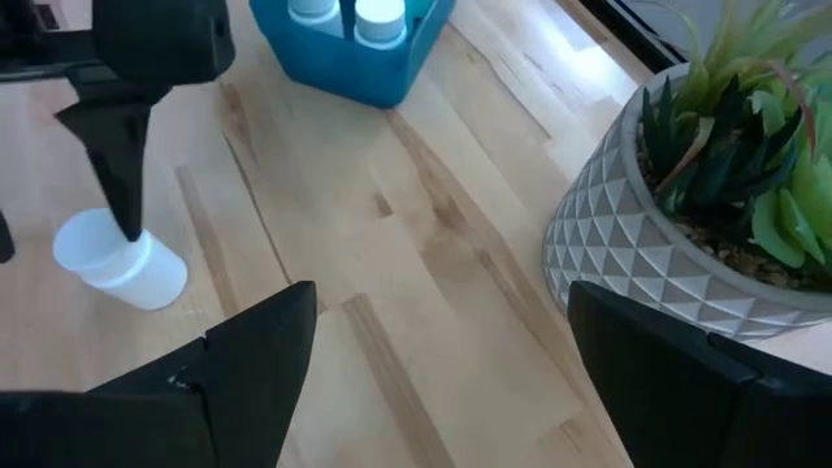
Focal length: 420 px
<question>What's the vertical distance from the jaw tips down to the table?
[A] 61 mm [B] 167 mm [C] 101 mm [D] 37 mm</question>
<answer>[B]</answer>
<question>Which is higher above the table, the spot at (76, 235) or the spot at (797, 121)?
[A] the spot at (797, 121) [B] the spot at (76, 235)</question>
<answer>[A]</answer>
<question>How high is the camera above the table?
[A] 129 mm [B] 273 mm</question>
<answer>[B]</answer>
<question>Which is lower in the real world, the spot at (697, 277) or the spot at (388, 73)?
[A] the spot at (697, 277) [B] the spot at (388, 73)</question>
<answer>[B]</answer>
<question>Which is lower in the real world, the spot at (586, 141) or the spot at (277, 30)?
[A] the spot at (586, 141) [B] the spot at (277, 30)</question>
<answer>[A]</answer>
